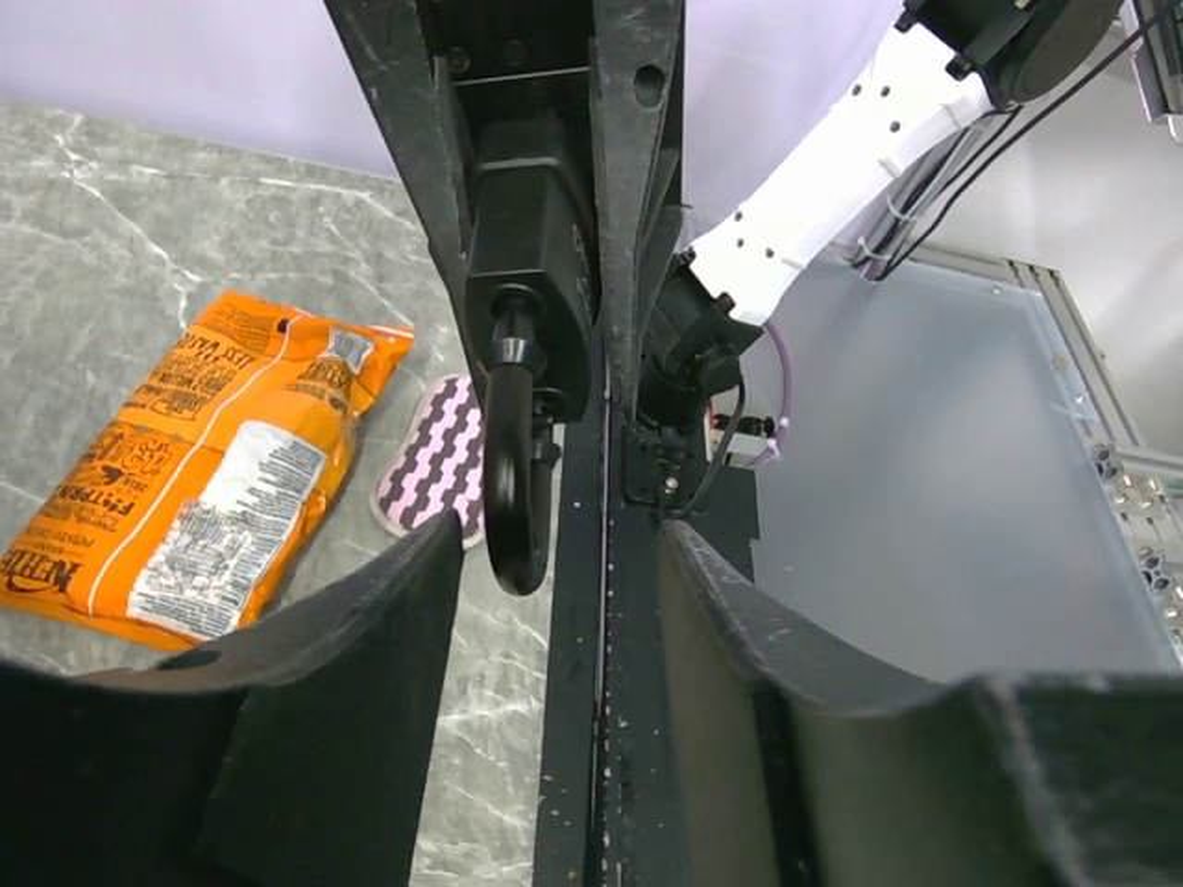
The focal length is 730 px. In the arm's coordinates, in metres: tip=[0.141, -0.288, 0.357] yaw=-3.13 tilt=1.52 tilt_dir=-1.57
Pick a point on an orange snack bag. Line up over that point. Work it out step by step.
Orange snack bag: pixel (161, 546)
Going straight down, the gripper lands at: (460, 820)
Error right in the image ~ -0.200 m
Error up in the image ~ 0.134 m
Image right, in the arm's axes = (cos(yaw), sin(yaw)) = (cos(-3.13), sin(-3.13)) = (-1.000, -0.012)
Image up, in the arm's axes = (-sin(yaw), cos(yaw)) = (0.012, -1.000)
Move = error right * image right + error up * image up = -0.200 * (-1.000, -0.012) + 0.134 * (0.012, -1.000) = (0.202, -0.132) m
New position = tip + move = (0.141, -0.288) + (0.202, -0.132) = (0.343, -0.420) m
Distance to move = sqrt(0.202**2 + (-0.132)**2) = 0.241 m
Lined up to begin with (within 0.02 m)? 0.241 >= 0.02, so no
